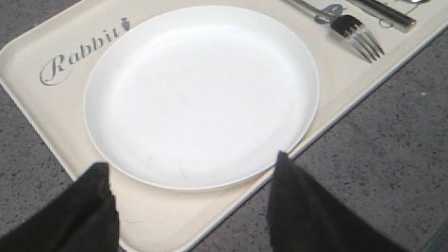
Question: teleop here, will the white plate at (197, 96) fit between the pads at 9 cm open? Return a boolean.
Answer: false

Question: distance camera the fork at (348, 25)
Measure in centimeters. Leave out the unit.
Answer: 38.4

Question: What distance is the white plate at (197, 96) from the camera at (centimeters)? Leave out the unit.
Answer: 37.5

